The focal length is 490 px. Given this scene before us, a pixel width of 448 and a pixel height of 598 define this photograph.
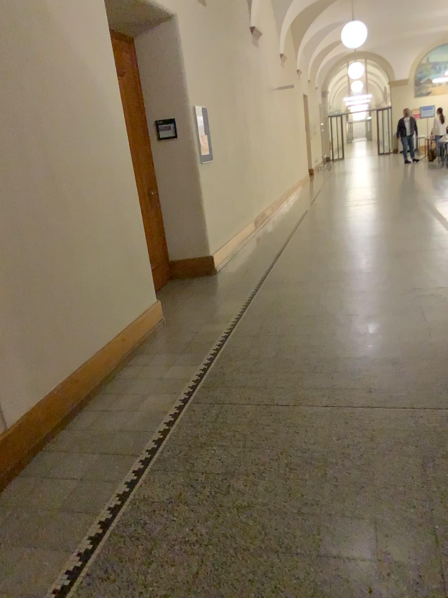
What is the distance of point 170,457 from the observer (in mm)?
2357

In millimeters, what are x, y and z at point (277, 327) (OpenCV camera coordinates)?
(421, 266, 3797)

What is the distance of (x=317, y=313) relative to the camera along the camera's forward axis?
3.99 metres

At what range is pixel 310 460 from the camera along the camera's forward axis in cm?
220

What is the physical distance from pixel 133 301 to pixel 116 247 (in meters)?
0.44

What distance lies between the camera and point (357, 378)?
2859 mm

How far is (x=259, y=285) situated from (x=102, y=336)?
207cm

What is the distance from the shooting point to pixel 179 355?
3.52m

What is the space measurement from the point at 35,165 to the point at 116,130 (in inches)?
42.4

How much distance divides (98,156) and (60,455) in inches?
75.7

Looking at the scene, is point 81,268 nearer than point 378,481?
No

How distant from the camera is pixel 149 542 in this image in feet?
6.06

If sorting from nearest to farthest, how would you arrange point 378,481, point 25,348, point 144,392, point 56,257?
point 378,481, point 25,348, point 56,257, point 144,392

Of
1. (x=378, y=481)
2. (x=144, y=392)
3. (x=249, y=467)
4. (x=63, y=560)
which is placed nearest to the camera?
(x=63, y=560)

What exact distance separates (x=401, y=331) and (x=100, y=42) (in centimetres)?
286

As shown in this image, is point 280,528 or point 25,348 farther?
point 25,348

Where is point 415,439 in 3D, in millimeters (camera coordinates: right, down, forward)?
(869, 662, 2232)

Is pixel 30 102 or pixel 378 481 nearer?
pixel 378 481

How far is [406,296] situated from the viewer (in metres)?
4.07

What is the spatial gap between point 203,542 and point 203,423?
84 centimetres

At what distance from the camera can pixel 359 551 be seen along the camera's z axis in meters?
1.69

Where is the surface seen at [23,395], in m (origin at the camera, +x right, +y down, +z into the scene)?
(-1.01, 0.52, 2.50)

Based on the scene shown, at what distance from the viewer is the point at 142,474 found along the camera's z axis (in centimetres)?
225
